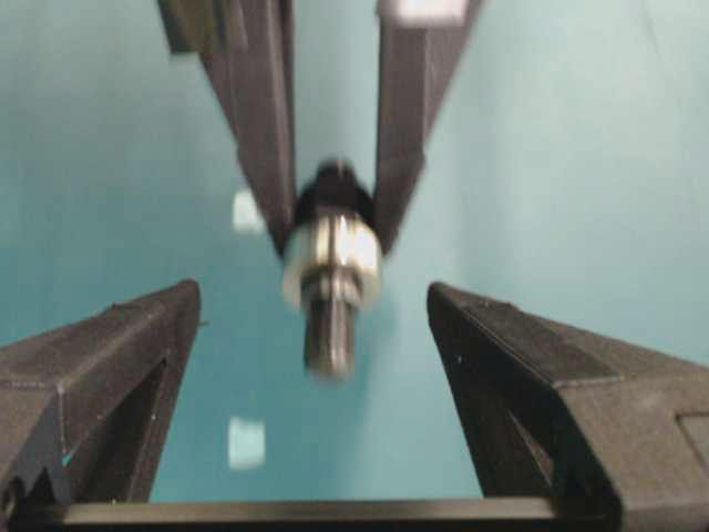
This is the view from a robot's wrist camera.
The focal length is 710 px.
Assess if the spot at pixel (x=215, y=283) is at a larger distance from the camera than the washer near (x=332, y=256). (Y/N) Y
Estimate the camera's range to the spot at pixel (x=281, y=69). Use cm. 13.0 centimetres
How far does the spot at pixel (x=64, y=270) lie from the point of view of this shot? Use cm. 22.6 centimetres
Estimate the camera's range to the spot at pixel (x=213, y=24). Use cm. 12.1 centimetres
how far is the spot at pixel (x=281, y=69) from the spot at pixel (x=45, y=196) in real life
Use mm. 139 millimetres
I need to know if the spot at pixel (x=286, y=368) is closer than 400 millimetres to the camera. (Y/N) Y
